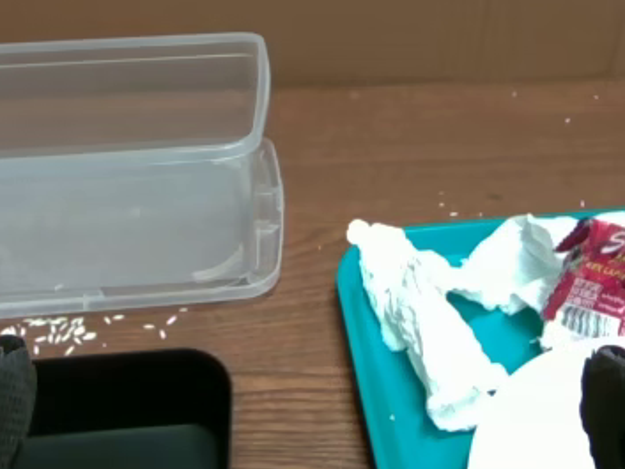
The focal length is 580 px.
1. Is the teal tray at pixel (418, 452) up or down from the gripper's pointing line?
You'd move down.
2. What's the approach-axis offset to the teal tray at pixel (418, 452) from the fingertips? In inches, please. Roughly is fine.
Roughly 4 in ahead of the tips.
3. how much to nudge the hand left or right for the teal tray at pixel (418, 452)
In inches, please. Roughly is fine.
It's 2 in right.
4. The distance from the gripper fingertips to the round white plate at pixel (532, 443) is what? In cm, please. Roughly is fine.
That's about 20 cm.
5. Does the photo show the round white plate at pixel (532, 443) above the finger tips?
No.
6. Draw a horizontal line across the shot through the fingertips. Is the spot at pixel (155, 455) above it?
No.
